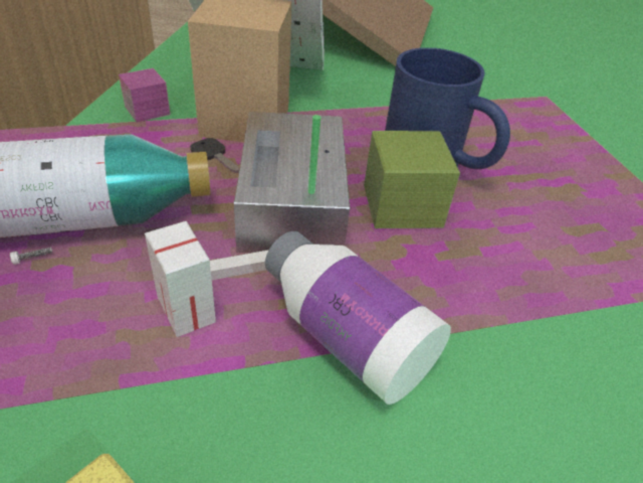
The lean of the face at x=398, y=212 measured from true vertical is 0°.
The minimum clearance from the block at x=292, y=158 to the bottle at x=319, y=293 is 1.5 centimeters.
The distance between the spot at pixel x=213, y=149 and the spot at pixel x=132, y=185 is 11.9 centimeters.
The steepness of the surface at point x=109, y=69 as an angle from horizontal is 90°.
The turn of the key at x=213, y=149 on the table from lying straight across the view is 47°.
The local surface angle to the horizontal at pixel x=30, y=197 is 66°.
